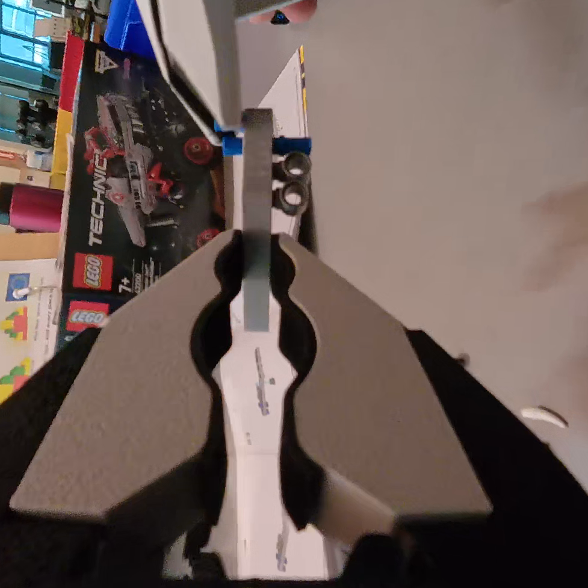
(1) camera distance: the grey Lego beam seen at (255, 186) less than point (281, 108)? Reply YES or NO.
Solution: YES
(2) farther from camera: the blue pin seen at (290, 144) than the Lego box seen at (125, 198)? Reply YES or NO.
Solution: NO
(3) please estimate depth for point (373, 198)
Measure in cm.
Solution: 26.1 centimeters
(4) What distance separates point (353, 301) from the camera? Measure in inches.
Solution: 4.2 inches
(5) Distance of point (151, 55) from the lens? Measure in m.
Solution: 0.504 meters
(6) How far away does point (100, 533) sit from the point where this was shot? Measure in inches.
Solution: 2.4 inches
